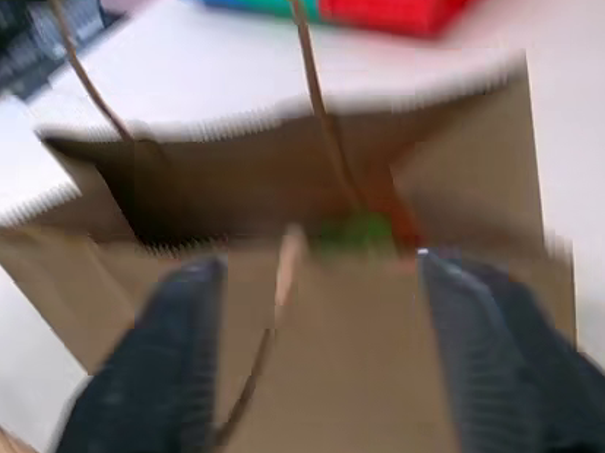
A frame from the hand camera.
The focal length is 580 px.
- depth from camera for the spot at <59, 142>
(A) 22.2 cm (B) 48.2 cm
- (A)
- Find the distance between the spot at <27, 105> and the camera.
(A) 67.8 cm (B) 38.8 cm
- (A)
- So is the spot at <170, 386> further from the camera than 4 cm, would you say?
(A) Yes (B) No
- (A)
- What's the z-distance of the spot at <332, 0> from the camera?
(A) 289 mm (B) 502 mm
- (B)
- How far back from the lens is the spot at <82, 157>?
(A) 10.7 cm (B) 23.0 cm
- (B)
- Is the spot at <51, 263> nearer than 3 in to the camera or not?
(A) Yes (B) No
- (B)
